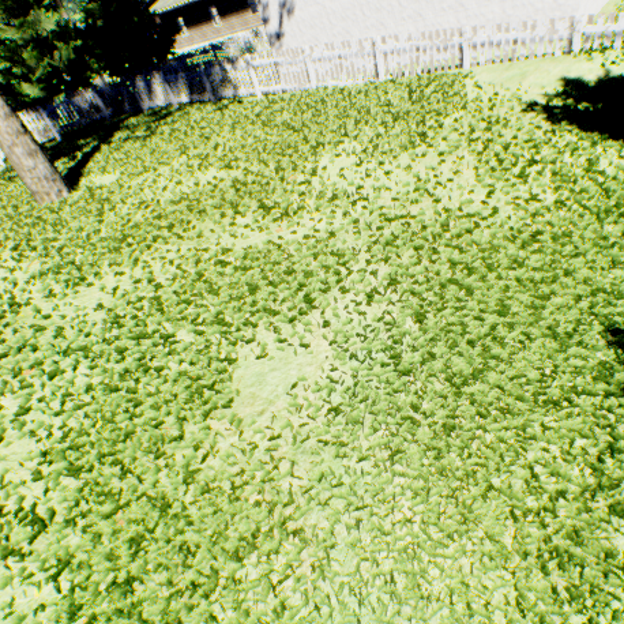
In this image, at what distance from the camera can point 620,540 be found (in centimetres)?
247

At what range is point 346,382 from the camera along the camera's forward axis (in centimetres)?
398

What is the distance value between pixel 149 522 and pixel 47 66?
3274 cm

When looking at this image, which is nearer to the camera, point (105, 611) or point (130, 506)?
point (105, 611)

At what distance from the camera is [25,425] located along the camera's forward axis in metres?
4.64

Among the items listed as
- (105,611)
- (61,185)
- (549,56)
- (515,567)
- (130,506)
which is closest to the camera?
(515,567)

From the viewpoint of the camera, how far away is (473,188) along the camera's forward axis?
6.25m

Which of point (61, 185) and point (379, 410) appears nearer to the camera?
point (379, 410)

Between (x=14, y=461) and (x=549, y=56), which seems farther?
(x=549, y=56)

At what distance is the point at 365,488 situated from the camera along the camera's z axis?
10.3 ft

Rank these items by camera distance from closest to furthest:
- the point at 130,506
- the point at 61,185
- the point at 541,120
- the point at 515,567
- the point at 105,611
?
the point at 515,567
the point at 105,611
the point at 130,506
the point at 541,120
the point at 61,185

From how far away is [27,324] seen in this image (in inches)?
252

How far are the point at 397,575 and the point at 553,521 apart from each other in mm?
1094

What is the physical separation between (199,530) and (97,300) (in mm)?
4227

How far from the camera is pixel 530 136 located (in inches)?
271

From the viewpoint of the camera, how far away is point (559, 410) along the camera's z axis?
10.5 ft

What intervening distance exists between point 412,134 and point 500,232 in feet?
12.8

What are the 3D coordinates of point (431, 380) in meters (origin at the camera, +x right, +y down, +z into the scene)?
(1.06, 0.61, 3.71)

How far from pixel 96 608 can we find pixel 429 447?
2.50m

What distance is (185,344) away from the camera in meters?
4.90

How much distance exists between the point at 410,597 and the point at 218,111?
16.8 m

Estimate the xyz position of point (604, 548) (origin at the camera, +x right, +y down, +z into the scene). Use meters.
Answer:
(1.83, 1.48, 2.42)

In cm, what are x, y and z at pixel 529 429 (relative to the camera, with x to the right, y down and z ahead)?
(171, 93, 318)
